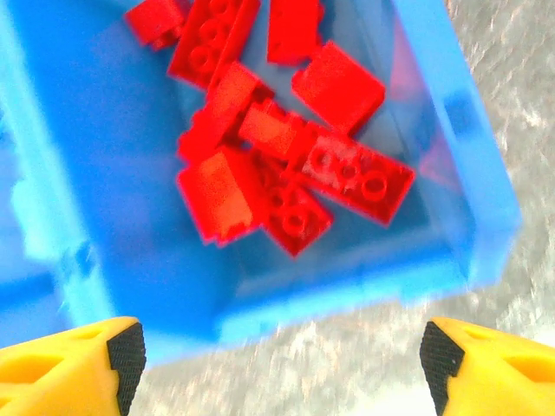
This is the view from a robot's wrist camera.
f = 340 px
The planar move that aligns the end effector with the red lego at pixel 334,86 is 1 inch to the right and 2 inches up.
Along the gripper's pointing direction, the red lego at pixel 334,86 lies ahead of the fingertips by 5 inches.
